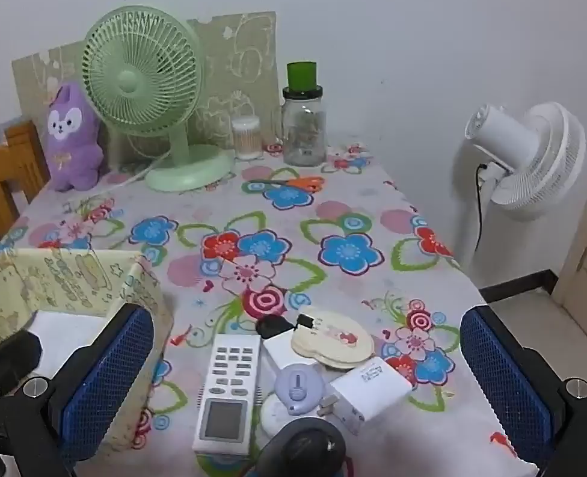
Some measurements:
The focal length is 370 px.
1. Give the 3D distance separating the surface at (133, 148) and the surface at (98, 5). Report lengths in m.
0.325 m
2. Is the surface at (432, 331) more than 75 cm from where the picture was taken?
No
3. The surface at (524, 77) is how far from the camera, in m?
0.764 m
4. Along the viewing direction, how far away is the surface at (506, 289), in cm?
125.1 cm
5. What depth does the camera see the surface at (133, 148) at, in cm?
74.3 cm
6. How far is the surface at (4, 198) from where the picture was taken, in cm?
71.0 cm
